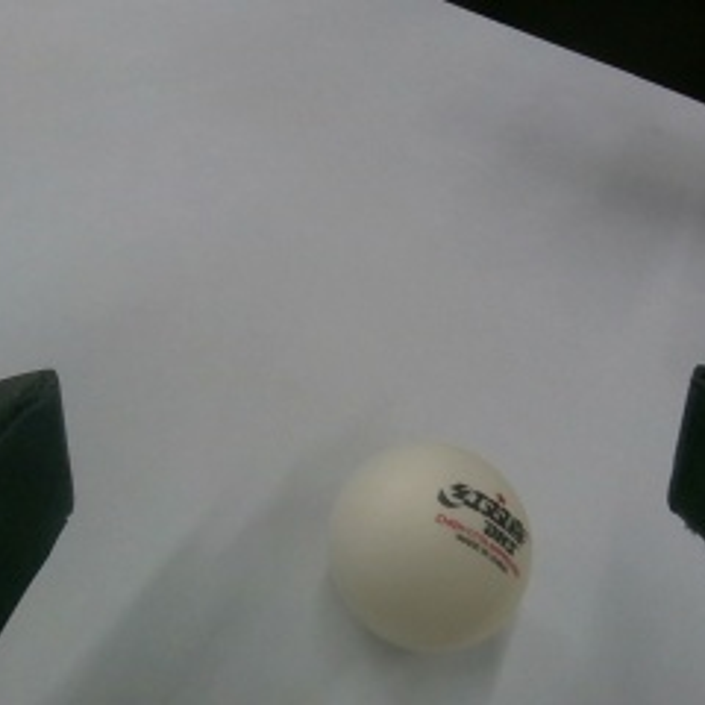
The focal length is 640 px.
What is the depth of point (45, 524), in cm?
8.1
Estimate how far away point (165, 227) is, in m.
0.220
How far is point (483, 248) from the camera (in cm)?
25.2
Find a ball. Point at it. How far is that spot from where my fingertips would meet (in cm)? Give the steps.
Where the fingertips would meet: at (360, 395), depth ≈ 11.4 cm
Ball: at (427, 539), depth ≈ 11.5 cm
Ahead = object depth − fingertip depth = 11.5 − 11.4 = 0.1 cm
Right of the fingertips ≈ 1.2 cm
Down from the fingertips ≈ 2.6 cm
Total distance = √(ahead² + right² + down²) = √(0.1² + 1.2² + 2.6²) = 2.9 cm
